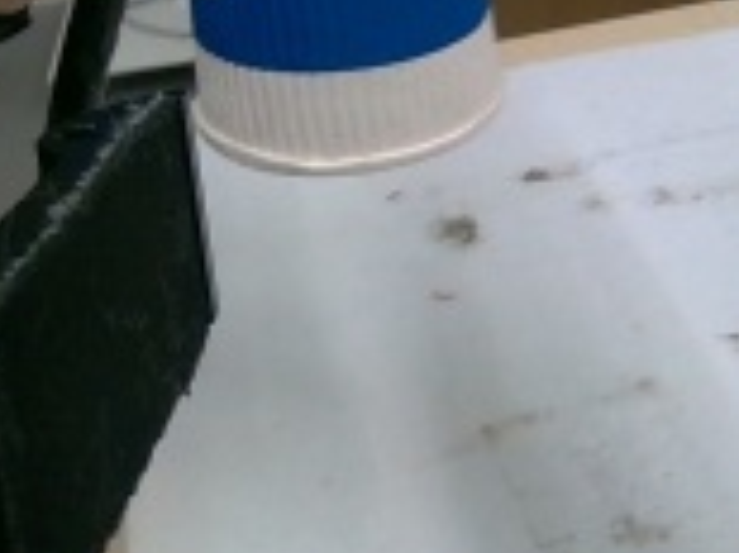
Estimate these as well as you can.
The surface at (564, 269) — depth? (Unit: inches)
about 19.7 inches
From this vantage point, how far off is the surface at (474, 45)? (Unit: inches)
about 9.3 inches
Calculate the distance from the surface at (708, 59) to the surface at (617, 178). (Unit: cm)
about 16.7 centimetres
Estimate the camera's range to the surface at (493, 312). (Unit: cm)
about 48.1 centimetres
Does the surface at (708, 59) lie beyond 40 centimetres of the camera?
yes
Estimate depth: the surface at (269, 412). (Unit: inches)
about 17.7 inches
